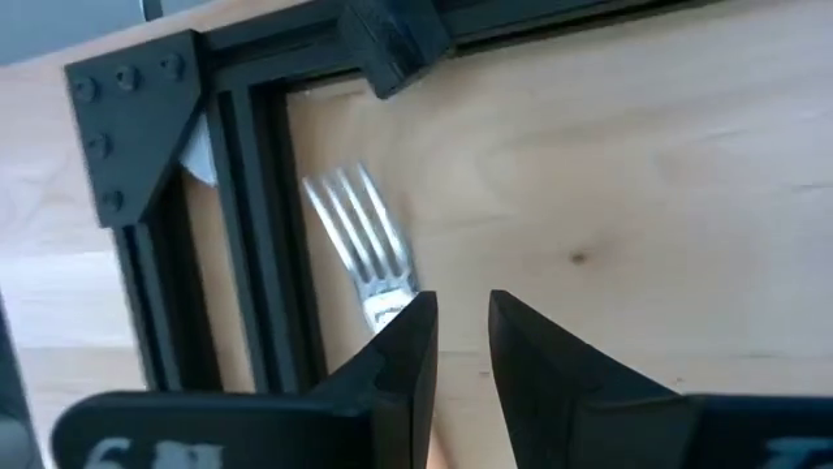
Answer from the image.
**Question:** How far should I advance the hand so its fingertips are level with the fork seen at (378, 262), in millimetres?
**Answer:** 39 mm

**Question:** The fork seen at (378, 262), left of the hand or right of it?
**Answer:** Left

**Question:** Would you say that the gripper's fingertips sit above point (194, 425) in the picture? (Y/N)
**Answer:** Y

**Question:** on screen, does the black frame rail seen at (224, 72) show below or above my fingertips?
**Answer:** Above

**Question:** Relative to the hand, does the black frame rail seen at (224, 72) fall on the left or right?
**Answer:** Left

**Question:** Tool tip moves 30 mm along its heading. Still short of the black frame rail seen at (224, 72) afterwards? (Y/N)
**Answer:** Y

